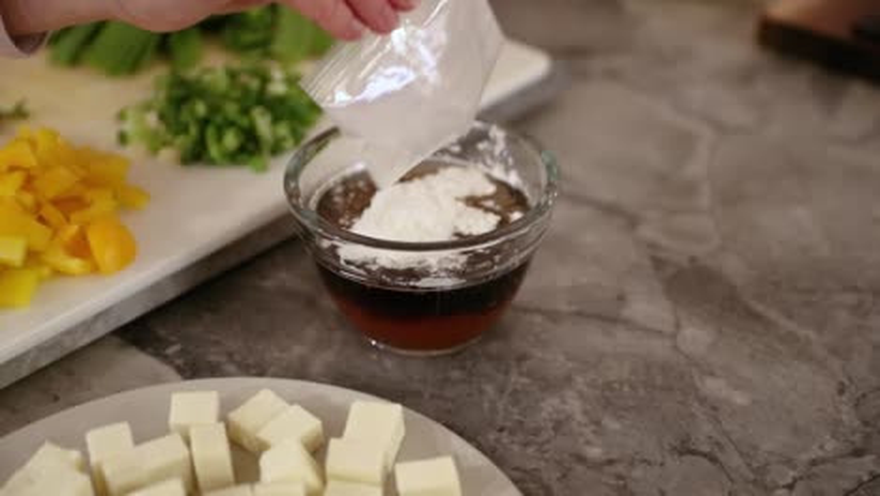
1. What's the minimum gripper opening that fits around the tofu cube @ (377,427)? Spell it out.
twenty-one millimetres
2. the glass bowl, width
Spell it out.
eighty-nine millimetres
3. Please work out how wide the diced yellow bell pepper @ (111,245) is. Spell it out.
seventeen millimetres
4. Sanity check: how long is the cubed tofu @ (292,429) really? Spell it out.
twenty-two millimetres
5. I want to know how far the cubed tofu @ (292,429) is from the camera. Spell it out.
five hundred sixteen millimetres
